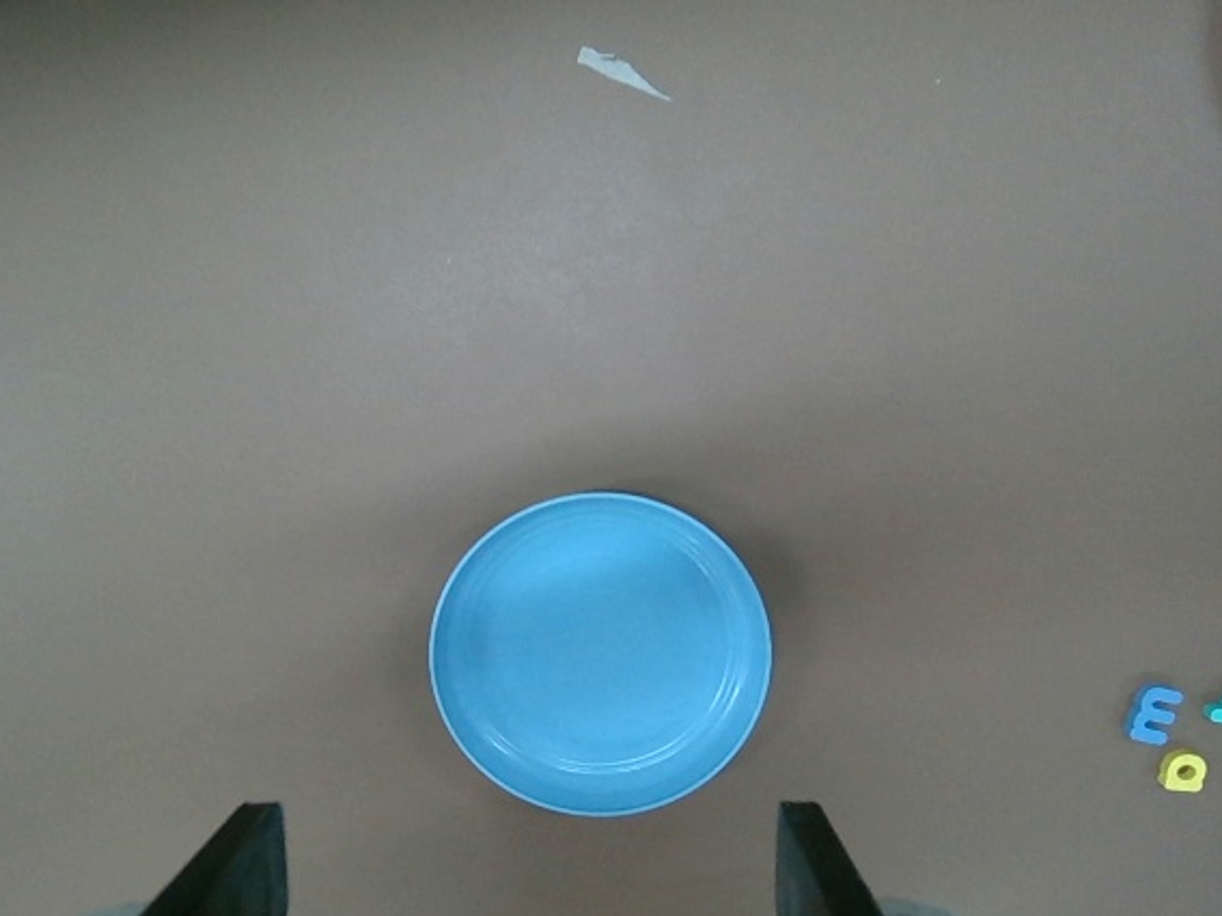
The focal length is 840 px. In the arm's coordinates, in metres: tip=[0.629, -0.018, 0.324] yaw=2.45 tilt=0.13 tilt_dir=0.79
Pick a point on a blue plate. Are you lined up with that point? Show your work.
Blue plate: at (602, 634)
Where the gripper would land: (574, 499)
Offset right in the picture: about 0.015 m
Offset up in the picture: about -0.086 m
Picture right, in the arm's axes = (cos(yaw), sin(yaw)) = (cos(2.45), sin(2.45)) = (-0.770, 0.638)
Picture up, in the arm's axes = (-sin(yaw), cos(yaw)) = (-0.638, -0.770)
Move = offset right * picture right + offset up * picture up = 0.015 * (-0.770, 0.638) + (-0.086) * (-0.638, -0.770) = (0.043, 0.076) m
New position = tip + move = (0.629, -0.018) + (0.043, 0.076) = (0.672, 0.058) m
Distance to move = sqrt(0.043^2 + 0.076^2) = 0.087 m
Lined up (within 0.02 m)? 0.087 >= 0.02, so no
